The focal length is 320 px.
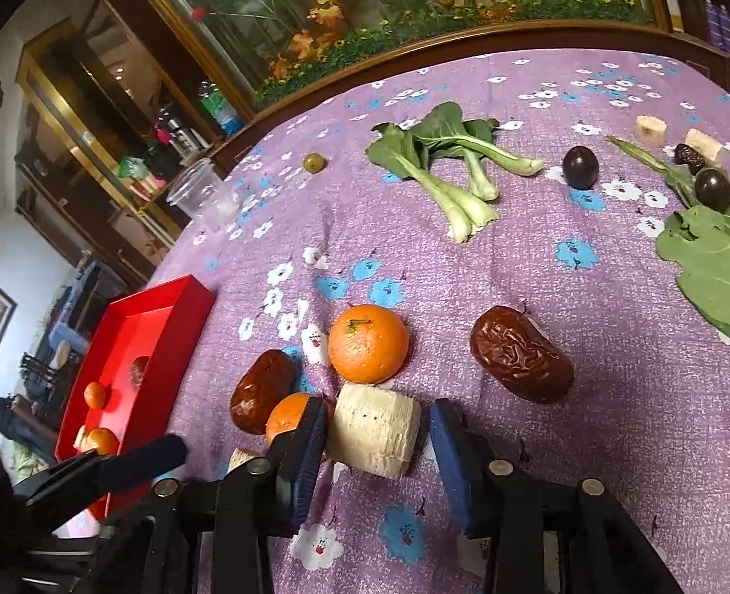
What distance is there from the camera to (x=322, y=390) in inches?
5.94

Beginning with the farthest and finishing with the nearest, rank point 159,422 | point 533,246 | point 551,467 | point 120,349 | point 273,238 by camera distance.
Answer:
point 120,349, point 273,238, point 159,422, point 533,246, point 551,467

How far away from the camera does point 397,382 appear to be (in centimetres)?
14.1

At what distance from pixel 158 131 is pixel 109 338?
1.83m

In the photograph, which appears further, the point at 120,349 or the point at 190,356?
the point at 120,349

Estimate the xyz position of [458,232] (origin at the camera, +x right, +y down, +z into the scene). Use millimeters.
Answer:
(53, -37, 174)

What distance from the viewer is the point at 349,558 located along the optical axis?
98mm

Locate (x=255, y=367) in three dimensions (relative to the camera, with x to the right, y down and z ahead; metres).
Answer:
(-0.059, 0.037, 0.160)

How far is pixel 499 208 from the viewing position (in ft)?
0.59

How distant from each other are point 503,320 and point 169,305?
335mm

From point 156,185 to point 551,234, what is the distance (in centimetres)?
204.8

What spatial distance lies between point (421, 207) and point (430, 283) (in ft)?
0.22

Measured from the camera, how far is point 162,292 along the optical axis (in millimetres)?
292

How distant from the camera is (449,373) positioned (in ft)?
0.43

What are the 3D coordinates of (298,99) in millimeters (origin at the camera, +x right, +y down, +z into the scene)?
(-284, -835, 1134)

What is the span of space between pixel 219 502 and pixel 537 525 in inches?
2.92

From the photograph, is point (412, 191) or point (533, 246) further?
point (412, 191)

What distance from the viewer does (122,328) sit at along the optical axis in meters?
0.36

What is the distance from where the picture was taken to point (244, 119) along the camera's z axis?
1260 mm

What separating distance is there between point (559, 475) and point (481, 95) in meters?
0.38

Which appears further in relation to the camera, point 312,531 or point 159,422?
point 159,422

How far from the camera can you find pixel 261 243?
297 millimetres

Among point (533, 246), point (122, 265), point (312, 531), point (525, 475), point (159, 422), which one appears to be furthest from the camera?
point (122, 265)
